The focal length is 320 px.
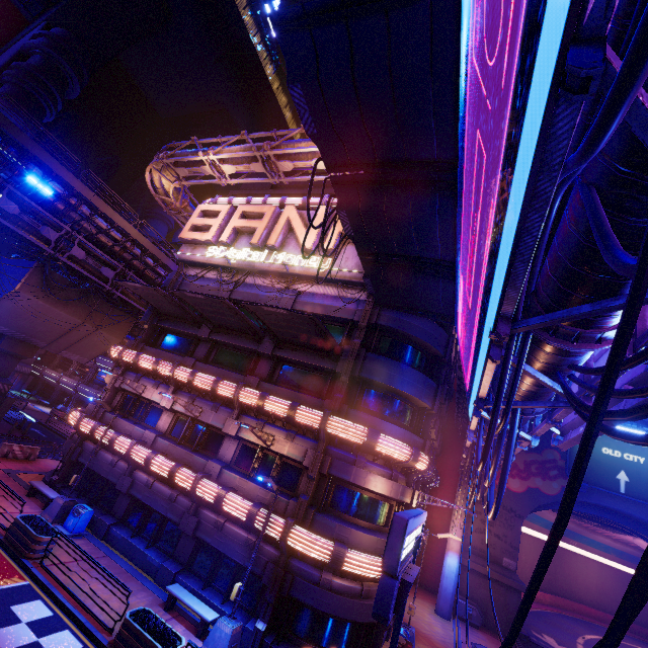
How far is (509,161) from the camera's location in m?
3.65

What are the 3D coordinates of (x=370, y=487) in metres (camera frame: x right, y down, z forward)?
(2.04, 7.24, 14.35)

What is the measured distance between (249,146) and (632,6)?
22.5m

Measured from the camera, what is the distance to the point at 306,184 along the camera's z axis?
91.6 feet

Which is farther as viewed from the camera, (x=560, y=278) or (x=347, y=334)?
(x=347, y=334)

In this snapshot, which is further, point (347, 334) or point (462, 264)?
point (347, 334)

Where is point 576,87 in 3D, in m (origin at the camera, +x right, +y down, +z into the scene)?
(1.68, -1.58, 2.16)

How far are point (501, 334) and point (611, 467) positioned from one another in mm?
33214

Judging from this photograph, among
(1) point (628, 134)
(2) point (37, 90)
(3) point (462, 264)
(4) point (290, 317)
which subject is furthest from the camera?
(2) point (37, 90)

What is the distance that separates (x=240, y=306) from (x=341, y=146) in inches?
515

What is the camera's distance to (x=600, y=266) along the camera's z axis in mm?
3984

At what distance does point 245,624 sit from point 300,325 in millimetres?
12389

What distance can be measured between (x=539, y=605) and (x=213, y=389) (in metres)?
53.1

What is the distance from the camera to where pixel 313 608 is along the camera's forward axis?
1311 centimetres

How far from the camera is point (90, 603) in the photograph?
470 inches

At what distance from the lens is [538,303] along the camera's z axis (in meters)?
5.57

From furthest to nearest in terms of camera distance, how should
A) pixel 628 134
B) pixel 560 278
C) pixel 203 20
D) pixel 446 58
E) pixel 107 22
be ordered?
pixel 203 20 → pixel 107 22 → pixel 446 58 → pixel 560 278 → pixel 628 134

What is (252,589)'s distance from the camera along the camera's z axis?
1407cm

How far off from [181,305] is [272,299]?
18.0 feet

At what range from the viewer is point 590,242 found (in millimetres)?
3857

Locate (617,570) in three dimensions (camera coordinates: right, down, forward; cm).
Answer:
(4608, 3876, 5094)

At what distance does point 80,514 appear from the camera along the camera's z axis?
16188mm

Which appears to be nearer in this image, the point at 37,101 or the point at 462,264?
the point at 462,264
